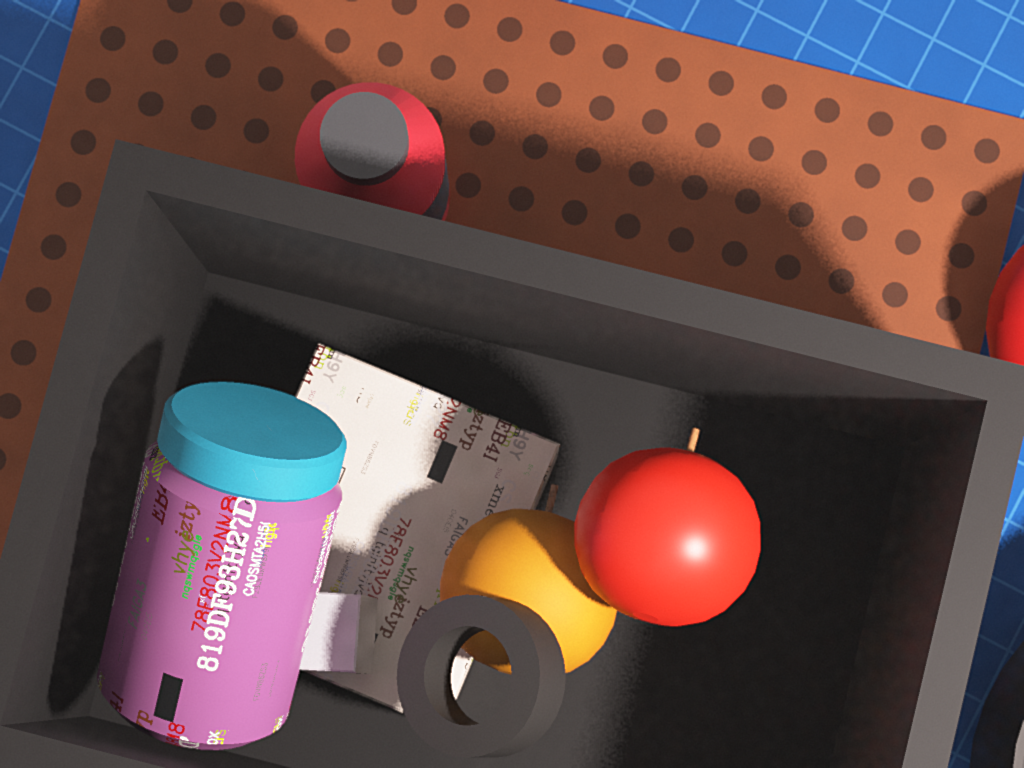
| camera-to-jar at column 222, row 565 distance | 0.80m. |
| the bottle at column 375, row 149 z distance from camera | 0.86m. |
| camera depth of the spot at column 946, row 451 | 0.86m. |
